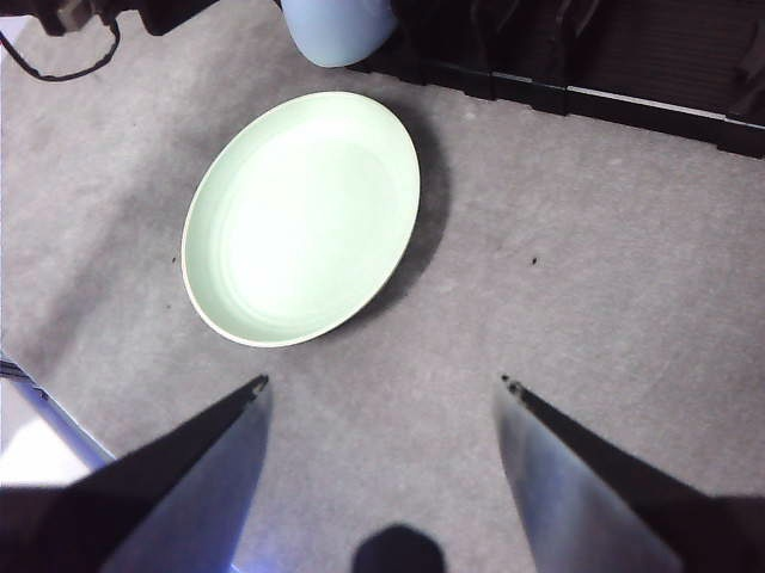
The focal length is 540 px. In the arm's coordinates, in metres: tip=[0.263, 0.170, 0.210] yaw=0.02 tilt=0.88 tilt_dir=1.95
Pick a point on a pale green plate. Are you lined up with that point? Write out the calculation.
Pale green plate: at (304, 208)
Where the gripper would land if it went straight down: (535, 482)
Offset right in the picture ≈ -0.152 m
Offset up in the picture ≈ 0.202 m
Picture right, in the arm's axes = (cos(yaw), sin(yaw)) = (cos(0.02), sin(0.02)) = (1.000, 0.020)
Picture up, in the arm's axes = (-sin(yaw), cos(yaw)) = (-0.020, 1.000)
Move = offset right × picture right + offset up × picture up = -0.152 × (1.000, 0.020) + 0.202 × (-0.020, 1.000) = (-0.156, 0.199) m
New position = tip + move = (0.263, 0.170) + (-0.156, 0.199) = (0.107, 0.369) m
Distance to move = √((-0.156)² + 0.199²) = 0.253 m
Lined up (within 0.02 m)? 0.253 ≥ 0.02, so no
